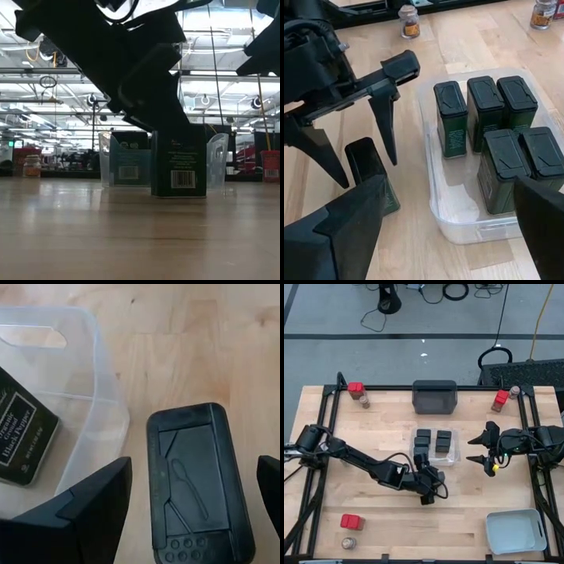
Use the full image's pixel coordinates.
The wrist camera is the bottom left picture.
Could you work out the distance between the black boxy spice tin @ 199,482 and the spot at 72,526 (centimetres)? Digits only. 4
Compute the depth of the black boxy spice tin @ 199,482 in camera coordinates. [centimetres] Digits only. 8
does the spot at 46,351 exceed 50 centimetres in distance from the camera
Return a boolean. False
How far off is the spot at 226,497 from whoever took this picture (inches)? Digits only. 3
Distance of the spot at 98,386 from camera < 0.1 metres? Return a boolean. False
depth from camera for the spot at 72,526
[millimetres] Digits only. 62
